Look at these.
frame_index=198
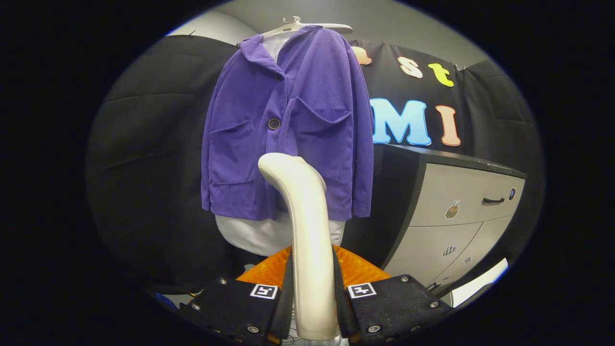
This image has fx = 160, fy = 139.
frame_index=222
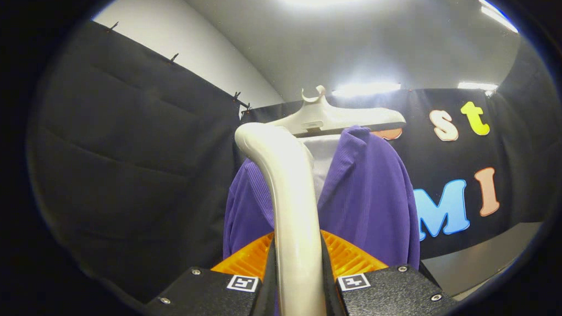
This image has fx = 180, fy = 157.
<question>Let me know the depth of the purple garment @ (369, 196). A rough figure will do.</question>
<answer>25 cm</answer>
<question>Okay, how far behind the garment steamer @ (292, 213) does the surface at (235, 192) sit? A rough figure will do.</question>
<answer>26 cm</answer>
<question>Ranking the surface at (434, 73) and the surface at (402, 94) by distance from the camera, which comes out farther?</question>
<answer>The surface at (434, 73)</answer>
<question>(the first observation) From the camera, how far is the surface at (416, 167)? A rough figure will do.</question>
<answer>24 cm</answer>
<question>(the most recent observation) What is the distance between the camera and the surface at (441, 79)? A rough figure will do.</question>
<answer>175 cm</answer>
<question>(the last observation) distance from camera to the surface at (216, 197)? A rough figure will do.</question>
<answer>86 cm</answer>
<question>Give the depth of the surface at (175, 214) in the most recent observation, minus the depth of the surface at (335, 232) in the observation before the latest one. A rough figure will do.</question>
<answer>39 cm</answer>
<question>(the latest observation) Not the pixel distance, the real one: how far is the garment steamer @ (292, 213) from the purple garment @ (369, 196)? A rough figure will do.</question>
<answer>19 cm</answer>
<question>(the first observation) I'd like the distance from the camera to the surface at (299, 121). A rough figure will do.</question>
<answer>26 cm</answer>
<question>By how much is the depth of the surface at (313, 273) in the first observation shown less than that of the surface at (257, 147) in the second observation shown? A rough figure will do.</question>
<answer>5 cm</answer>
